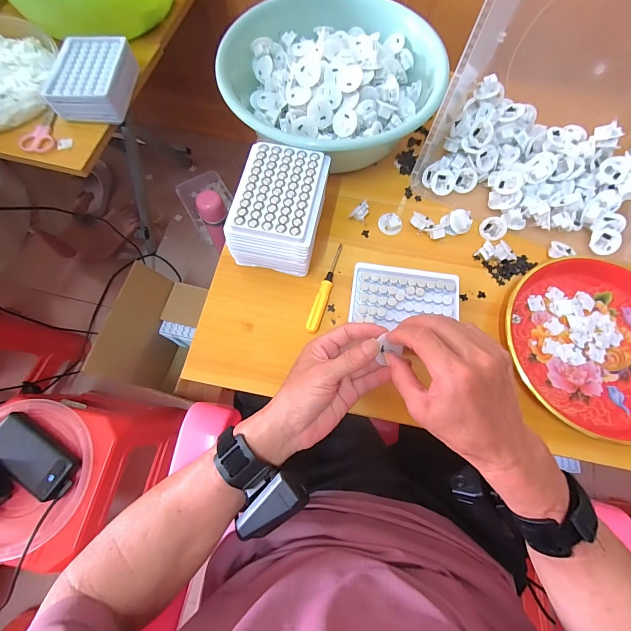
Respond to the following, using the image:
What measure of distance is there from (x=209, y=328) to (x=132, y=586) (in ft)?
0.808

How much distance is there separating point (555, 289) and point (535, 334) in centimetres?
6.7

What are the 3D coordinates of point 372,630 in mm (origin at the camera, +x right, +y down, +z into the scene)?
(43, 240, 248)

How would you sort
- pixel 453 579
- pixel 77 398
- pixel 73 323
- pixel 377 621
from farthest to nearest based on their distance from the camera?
pixel 73 323
pixel 77 398
pixel 453 579
pixel 377 621

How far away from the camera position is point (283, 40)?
46.2 cm

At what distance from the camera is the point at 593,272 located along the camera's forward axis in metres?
0.418

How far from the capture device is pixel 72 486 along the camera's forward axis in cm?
51.4

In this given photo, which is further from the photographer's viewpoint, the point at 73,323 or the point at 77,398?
the point at 73,323

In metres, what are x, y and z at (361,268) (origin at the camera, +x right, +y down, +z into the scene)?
(0.058, -0.059, 0.411)

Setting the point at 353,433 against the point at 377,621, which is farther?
the point at 353,433

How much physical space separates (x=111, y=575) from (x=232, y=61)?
1.826 ft

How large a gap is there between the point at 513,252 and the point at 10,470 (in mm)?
806

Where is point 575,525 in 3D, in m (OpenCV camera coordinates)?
(0.196, 0.158, 0.244)

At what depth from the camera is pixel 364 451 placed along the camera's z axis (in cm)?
42.8

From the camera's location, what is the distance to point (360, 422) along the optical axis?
439mm

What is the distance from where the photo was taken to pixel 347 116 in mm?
407

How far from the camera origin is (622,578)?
0.245 meters

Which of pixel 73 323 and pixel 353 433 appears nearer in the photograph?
pixel 353 433

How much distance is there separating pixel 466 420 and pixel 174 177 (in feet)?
3.494

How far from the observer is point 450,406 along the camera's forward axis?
9.80 inches

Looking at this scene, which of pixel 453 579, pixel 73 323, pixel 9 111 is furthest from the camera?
pixel 73 323

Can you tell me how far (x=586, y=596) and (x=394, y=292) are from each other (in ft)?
1.017

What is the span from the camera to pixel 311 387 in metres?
0.302
